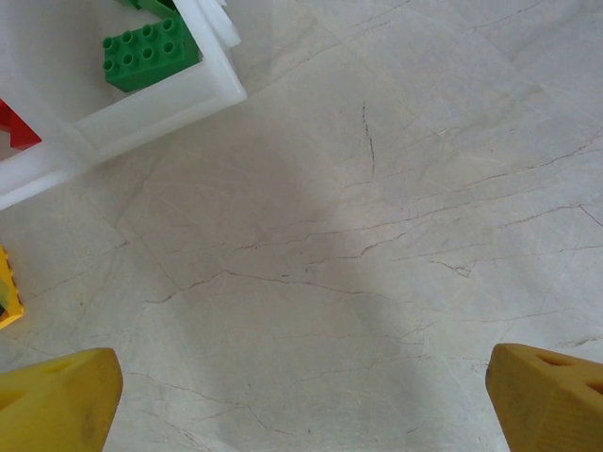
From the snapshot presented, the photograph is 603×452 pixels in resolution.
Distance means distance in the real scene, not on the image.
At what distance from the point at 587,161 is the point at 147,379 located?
29.4 centimetres

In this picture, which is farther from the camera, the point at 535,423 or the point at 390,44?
the point at 390,44

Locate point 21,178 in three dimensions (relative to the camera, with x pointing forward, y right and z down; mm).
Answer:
(245, -184, -33)

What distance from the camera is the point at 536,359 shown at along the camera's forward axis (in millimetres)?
79

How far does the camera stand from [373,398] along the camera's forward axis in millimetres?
207

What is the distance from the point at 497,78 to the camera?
201 mm

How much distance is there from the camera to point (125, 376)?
0.851 ft

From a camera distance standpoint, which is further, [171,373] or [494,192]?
[171,373]

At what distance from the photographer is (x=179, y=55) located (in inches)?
9.43

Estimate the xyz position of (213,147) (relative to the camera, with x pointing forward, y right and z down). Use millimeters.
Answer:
(252, -57, -54)

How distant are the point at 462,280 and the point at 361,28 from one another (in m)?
0.16

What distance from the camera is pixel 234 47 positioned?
25.3 centimetres

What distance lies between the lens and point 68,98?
0.757ft

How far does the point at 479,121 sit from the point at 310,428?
200 mm

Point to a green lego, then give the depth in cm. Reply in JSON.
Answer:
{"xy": [152, 54], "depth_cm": 24.1}

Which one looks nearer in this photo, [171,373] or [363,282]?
[363,282]

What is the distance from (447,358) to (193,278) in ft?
0.53

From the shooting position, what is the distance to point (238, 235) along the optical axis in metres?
0.24
